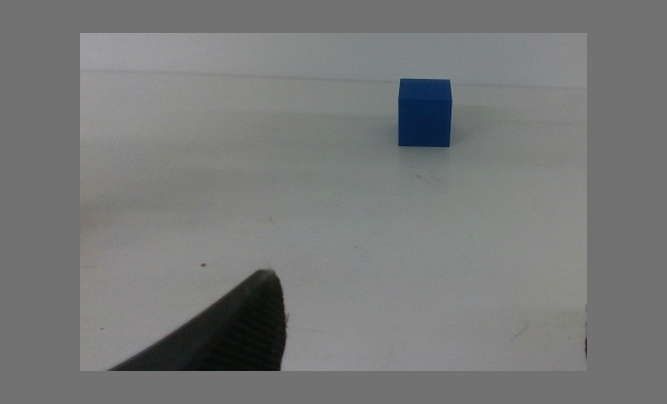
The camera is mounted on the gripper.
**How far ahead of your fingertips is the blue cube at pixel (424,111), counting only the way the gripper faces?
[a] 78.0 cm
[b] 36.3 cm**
[b]

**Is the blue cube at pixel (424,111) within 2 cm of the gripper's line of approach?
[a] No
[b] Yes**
[a]

